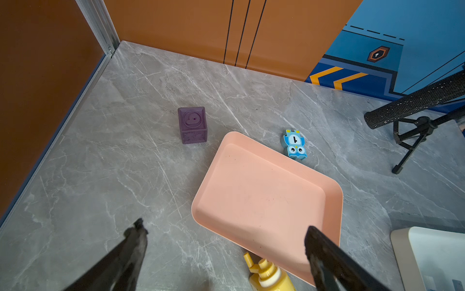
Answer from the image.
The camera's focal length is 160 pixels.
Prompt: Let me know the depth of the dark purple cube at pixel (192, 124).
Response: 33.1 centimetres

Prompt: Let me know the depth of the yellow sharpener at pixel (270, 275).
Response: 22.4 centimetres

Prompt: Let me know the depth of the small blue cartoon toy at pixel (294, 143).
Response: 38.8 centimetres

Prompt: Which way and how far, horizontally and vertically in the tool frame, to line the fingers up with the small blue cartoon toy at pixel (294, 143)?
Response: 15.8 centimetres to the right, 8.7 centimetres down

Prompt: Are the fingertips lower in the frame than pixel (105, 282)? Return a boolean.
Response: False

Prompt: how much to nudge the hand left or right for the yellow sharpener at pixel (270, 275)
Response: 6.0 centimetres to the right

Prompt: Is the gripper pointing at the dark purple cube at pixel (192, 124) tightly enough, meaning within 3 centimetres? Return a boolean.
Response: False

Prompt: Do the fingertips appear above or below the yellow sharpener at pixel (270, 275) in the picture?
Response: Above

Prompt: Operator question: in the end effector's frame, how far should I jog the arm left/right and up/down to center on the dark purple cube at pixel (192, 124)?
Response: 7.1 centimetres to the left, 3.0 centimetres down

